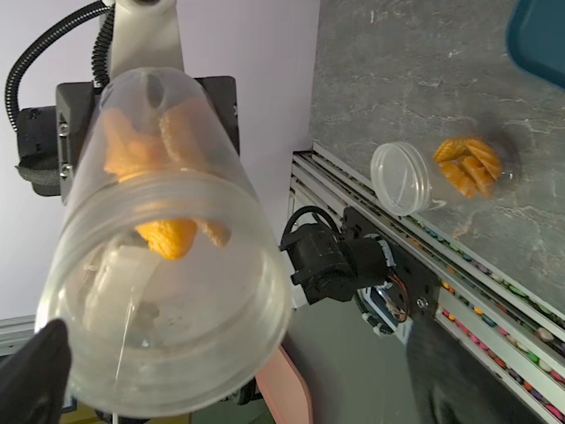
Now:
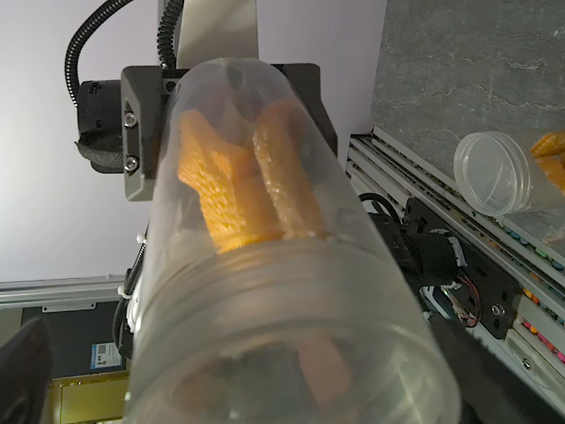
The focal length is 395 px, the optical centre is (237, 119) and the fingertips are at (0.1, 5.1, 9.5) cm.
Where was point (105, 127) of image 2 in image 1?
[45, 150]
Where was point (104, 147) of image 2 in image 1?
[44, 167]
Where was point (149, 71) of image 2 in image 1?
[80, 86]
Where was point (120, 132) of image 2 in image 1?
[57, 148]
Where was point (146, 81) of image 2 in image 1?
[77, 93]
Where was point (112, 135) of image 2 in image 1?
[52, 156]
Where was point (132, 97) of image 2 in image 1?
[64, 108]
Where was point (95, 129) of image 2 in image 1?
[35, 153]
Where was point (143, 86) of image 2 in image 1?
[74, 97]
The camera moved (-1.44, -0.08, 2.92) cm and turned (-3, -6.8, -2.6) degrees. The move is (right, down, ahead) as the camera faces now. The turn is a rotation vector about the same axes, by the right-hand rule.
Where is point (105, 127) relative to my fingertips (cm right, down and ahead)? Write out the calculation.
In image 1: (45, 150)
Lens distortion: small
Without the rotation = (45, 150) rotated by (3, 6.8, 2.6) degrees = (100, 121)
Disparity in y = 121 - 127 = -6 px, too small to triangulate
Depth ≈ 27.8 cm
Right of the camera = (x - centre x) · depth / focal length = (105 - 237) · 27.8 / 395 = -9.3 cm
Down from the camera = (y - centre y) · depth / focal length = (127 - 119) · 27.8 / 395 = 0.6 cm
Offset = (right, down, depth) - fingertips = (-9.3, 0.6, 27.8) - (0.1, 5.1, 9.5) = (-9.4, -4.5, 18.3) cm
If I closed now, would that point be between the fingertips? no
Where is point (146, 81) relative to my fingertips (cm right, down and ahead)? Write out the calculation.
In image 1: (77, 93)
Lens distortion: small, but non-square pixels can throw off triangulation
Depth ≈ 19.9 cm
Right of the camera = (x - centre x) · depth / focal length = (146 - 237) · 19.9 / 395 = -4.6 cm
Down from the camera = (y - centre y) · depth / focal length = (81 - 119) · 19.9 / 395 = -1.9 cm
Offset = (right, down, depth) - fingertips = (-4.6, -1.9, 19.9) - (0.1, 5.1, 9.5) = (-4.7, -7.0, 10.4) cm
If I closed now, would that point be between the fingertips? no
